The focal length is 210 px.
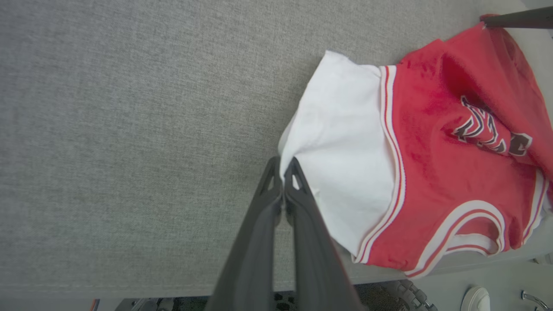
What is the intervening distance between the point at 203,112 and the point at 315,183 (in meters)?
0.09

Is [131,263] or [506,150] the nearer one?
[131,263]

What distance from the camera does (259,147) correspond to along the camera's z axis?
0.473 ft

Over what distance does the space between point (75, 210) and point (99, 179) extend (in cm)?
2.1

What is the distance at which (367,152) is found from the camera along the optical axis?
16.0 centimetres

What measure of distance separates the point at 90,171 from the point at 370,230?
0.643 ft

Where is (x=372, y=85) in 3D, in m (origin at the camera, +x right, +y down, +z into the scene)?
(0.076, -0.049, 0.163)

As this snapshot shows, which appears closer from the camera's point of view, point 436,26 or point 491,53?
point 436,26

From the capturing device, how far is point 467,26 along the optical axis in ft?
0.77

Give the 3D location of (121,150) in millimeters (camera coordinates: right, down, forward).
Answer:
(-88, 1, 118)

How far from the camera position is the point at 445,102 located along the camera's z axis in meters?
0.19

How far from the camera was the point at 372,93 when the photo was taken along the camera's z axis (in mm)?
164

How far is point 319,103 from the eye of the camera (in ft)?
0.45

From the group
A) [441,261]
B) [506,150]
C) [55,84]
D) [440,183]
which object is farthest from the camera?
[441,261]

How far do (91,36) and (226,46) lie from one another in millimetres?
74

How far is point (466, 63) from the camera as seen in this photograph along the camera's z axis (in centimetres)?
17.6

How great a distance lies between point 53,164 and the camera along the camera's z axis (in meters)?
0.11

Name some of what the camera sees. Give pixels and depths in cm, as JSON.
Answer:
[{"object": "white sleeve", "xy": [345, 151], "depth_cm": 15.1}]
